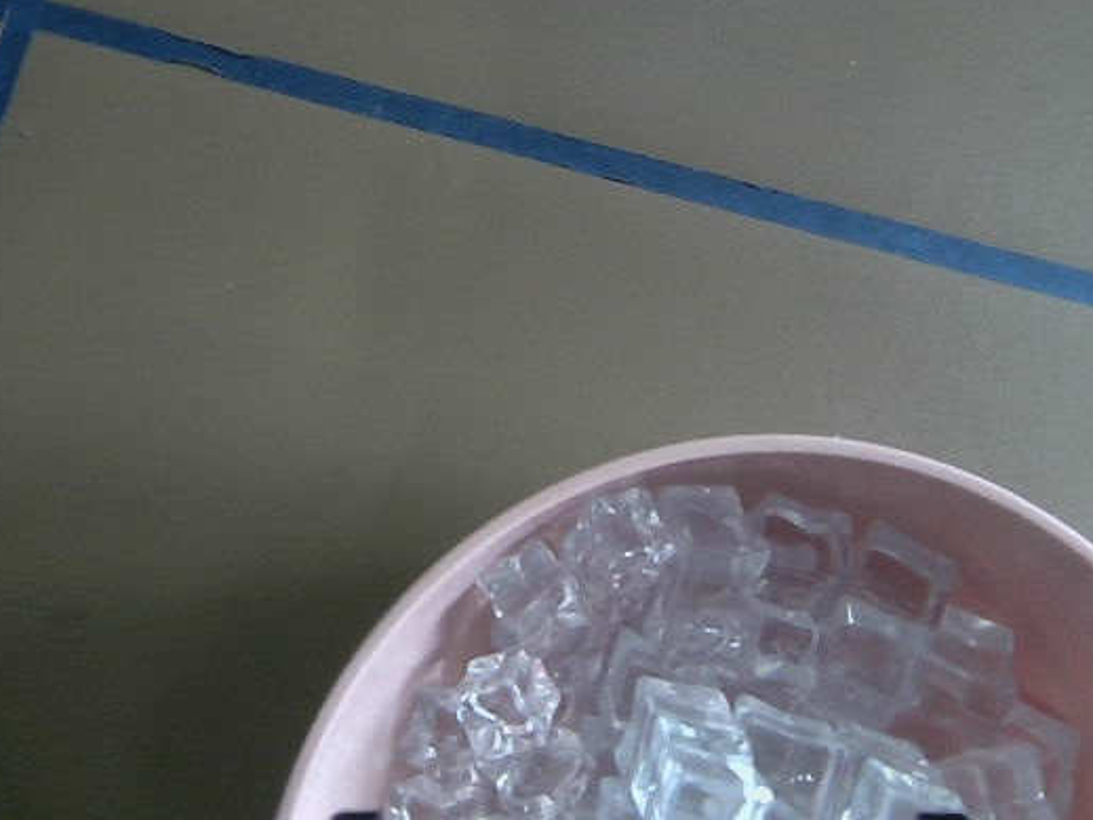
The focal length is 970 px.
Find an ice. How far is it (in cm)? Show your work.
Position in the image: (902, 576)
Edge pixels: (855, 549), (946, 599)
Apparent size = sqrt((946 - 855)^2 + (599 - 549)^2) = 104 px
Physical size ≈ 2.5 cm
Depth = focal length * physical size / apparent size = 970 * 2.5 / 104 = 23.3 cm
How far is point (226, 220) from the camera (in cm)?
29.7
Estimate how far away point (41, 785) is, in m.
0.28
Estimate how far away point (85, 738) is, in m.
0.28
